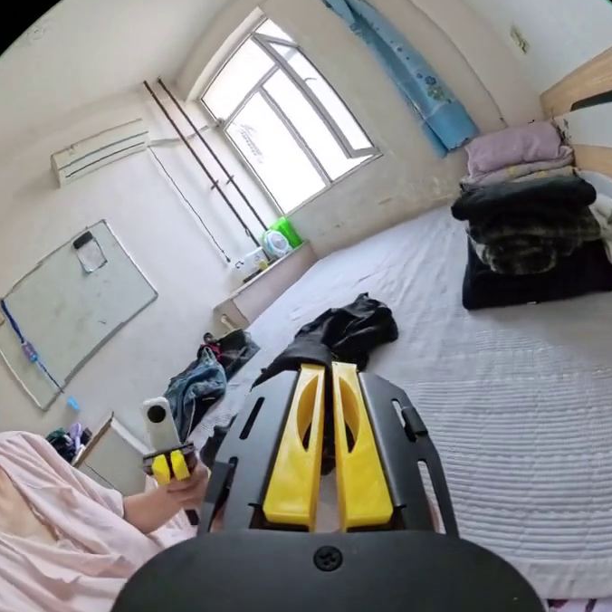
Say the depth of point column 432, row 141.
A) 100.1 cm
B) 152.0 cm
B)

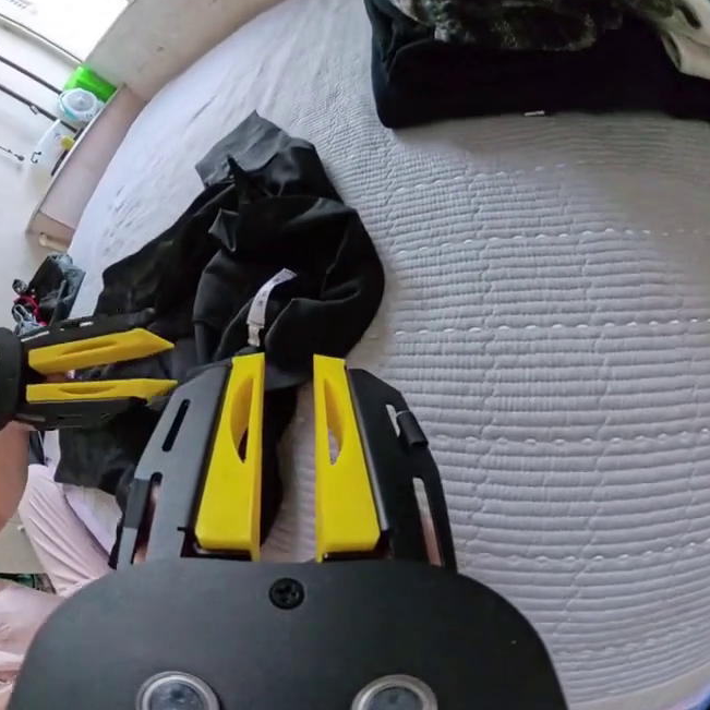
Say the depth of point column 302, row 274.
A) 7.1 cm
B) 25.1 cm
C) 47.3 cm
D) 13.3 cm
B)

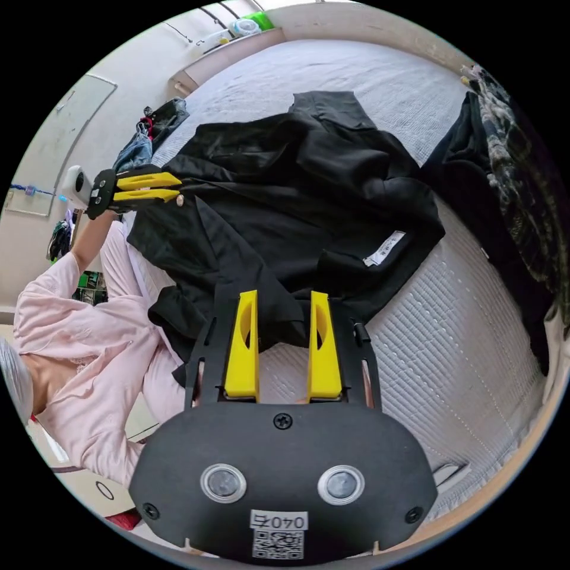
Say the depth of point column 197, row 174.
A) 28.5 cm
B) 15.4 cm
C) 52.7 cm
A)

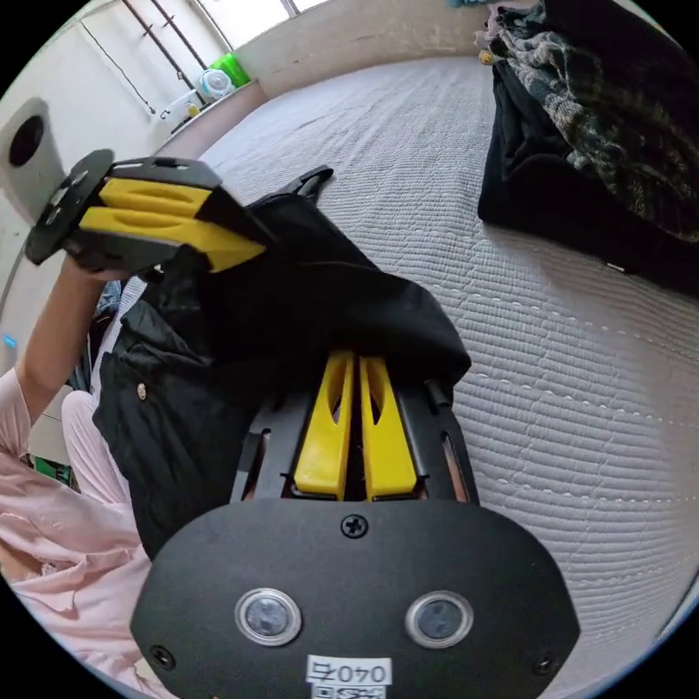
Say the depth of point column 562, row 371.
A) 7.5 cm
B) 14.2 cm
B)

